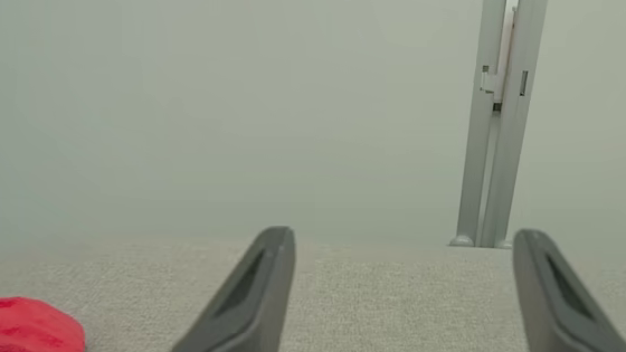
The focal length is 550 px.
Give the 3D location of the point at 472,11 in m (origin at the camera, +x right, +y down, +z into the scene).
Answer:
(0.219, -0.226, 0.741)

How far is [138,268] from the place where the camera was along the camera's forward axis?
1.551 feet

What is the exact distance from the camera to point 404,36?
2.491ft

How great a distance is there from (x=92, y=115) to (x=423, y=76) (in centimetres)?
48.0

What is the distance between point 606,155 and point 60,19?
79.6 centimetres

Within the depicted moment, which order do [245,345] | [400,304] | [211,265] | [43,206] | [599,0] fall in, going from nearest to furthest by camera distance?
[245,345], [400,304], [211,265], [599,0], [43,206]

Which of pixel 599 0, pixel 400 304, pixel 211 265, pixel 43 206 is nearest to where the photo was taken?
pixel 400 304

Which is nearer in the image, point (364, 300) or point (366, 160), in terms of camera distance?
point (364, 300)

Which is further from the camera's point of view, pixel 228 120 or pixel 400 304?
pixel 228 120

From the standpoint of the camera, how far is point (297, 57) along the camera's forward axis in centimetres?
78.3

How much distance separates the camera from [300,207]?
2.807 feet

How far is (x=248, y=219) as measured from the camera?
867 millimetres

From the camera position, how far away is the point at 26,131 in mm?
856

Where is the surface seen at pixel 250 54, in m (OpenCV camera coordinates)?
(-0.083, -0.169, 0.789)

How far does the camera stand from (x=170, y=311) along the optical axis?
40.5 cm

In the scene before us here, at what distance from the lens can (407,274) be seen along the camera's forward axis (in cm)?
45.5

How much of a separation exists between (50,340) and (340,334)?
173 millimetres

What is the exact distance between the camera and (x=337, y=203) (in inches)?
33.42

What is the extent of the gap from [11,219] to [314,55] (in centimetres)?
54.2

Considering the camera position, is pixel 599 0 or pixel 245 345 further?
pixel 599 0

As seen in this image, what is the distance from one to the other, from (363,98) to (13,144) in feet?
1.710

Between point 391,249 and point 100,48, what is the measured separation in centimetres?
52.9

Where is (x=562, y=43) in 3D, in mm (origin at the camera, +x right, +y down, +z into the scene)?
(344, -185, 726)
